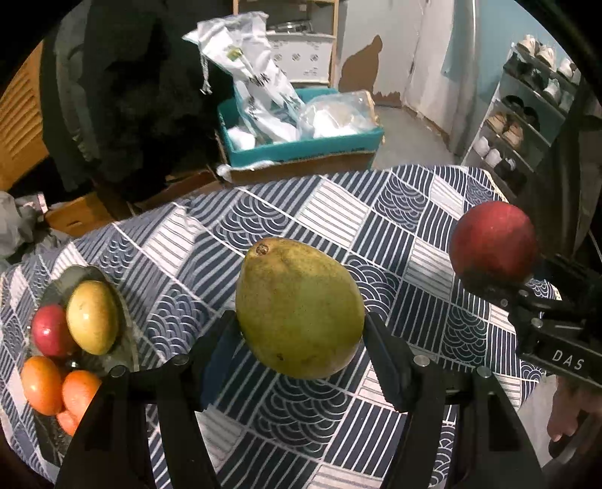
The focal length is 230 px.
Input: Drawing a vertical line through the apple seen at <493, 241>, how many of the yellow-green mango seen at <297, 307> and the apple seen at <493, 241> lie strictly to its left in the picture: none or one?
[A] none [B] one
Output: B
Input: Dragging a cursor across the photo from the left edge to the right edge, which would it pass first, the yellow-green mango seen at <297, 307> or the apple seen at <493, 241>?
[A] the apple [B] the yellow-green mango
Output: B
